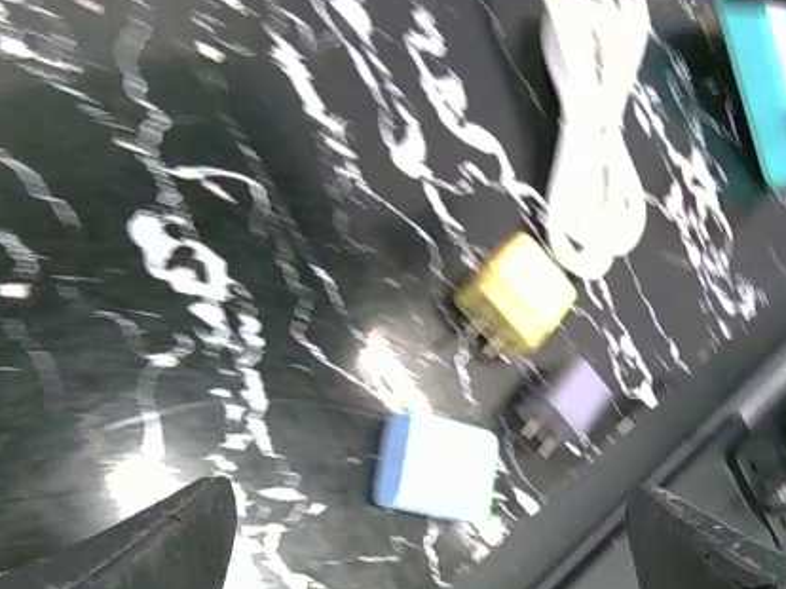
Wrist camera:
Question: Left or right: which way must the jaws travel to line up with the yellow plug at pixel (x=515, y=293)?
Answer: right

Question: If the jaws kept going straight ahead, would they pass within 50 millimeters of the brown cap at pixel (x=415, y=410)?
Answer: No brown cap visible.

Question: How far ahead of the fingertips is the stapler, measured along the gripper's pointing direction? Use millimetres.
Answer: Not in the image.

Question: Give a pixel on a grey plug, and its distance along the optical axis in millimetres.
Answer: (x=572, y=401), 354 millimeters

